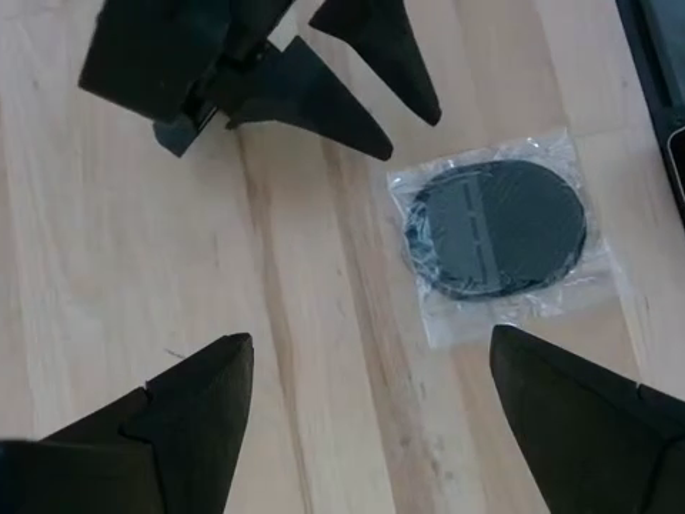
(1) The point at (103, 119) — depth, in inches?
Solution: It's roughly 10.6 inches from the lens.
(2) The point at (560, 76) — depth, in inches?
Solution: 10.5 inches or so.
(3) Along the viewing direction, how far away is the point at (40, 367), in inches?
Solution: Looks like 9.9 inches.
(4) distance the point at (560, 76) and the point at (620, 120)
Measure in inches.
Solution: Around 1.6 inches.
(5) Find the distance between the point at (353, 443) and the camera. Measure in inches.
Solution: The depth is 9.5 inches.
(6) Work out how far the point at (620, 120) is from the camera's viewpoint. Measure in inches.
Solution: The point at (620, 120) sits about 10.3 inches away.
(7) camera to the point at (364, 82) distance pls
Measure in inches.
Solution: I'd estimate 10.6 inches.
(8) Please tell me the depth of the point at (296, 417) as seen from the camera. Measure in inches.
Solution: 9.6 inches or so.
